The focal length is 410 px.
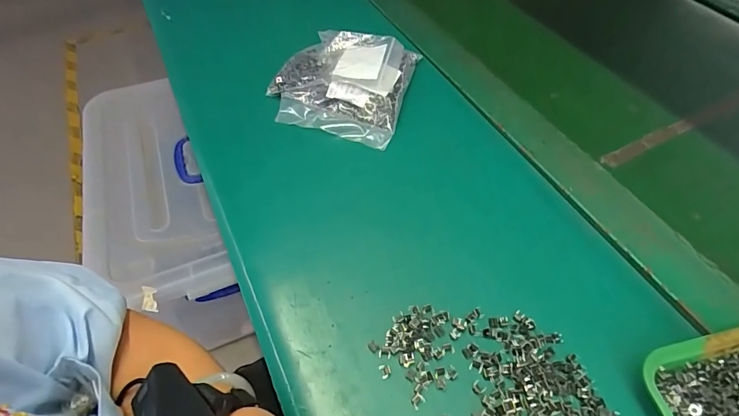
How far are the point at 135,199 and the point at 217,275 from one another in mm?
329

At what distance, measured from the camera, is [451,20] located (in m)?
0.952

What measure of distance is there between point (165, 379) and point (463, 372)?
0.198 meters

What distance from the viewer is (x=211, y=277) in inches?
28.73

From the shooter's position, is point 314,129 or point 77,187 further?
point 77,187

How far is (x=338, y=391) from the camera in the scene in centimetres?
28.7

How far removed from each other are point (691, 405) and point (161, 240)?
0.792 m

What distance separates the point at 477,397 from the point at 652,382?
11.5cm

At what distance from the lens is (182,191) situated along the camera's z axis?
890 mm

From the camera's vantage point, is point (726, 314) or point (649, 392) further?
point (726, 314)

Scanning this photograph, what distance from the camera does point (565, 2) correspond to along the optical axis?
1.113 meters

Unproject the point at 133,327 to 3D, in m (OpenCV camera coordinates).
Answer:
(-0.183, 0.093, 0.316)

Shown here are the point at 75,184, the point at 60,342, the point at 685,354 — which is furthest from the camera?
the point at 75,184

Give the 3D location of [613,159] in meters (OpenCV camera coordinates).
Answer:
(0.255, -0.051, 0.425)

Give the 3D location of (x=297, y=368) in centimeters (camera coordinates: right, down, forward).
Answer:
(-5.2, 11.6, 29.4)

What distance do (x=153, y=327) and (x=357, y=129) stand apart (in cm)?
26.5

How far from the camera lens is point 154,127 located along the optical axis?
93.5 cm

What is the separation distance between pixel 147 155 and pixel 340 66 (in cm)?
68.1

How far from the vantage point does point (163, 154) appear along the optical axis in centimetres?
92.5

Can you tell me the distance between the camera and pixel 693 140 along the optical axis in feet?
1.392

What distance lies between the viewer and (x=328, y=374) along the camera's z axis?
29.4 cm

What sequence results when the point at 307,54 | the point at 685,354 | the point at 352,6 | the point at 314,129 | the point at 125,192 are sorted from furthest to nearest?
the point at 125,192
the point at 352,6
the point at 307,54
the point at 314,129
the point at 685,354

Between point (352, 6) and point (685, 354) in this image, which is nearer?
point (685, 354)
